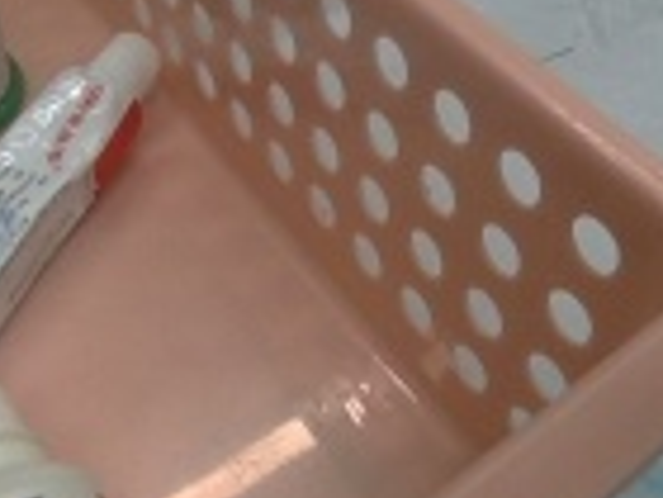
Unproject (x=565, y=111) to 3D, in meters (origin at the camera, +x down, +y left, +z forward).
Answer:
(-0.018, -0.031, 0.134)

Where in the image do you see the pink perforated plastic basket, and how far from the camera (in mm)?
(580,296), 145 mm

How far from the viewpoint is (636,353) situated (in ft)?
0.36

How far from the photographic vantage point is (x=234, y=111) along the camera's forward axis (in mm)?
220

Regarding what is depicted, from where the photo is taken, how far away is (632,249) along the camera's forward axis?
0.13 m

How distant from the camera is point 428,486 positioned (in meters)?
0.19

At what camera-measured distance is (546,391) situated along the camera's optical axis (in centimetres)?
16.3

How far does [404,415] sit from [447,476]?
1.4 centimetres

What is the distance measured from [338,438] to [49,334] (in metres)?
0.06

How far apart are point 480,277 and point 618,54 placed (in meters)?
0.13

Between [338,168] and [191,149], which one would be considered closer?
[338,168]

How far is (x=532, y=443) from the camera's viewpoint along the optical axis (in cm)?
10.4

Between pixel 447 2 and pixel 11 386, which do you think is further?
pixel 11 386

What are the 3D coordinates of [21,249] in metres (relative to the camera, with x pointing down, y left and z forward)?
(0.000, 0.061, 0.205)

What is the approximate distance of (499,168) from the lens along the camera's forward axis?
0.15 meters

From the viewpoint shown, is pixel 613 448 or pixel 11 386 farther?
pixel 11 386

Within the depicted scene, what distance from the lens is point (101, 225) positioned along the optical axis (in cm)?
22.6

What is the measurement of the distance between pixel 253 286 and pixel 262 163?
2.6 centimetres
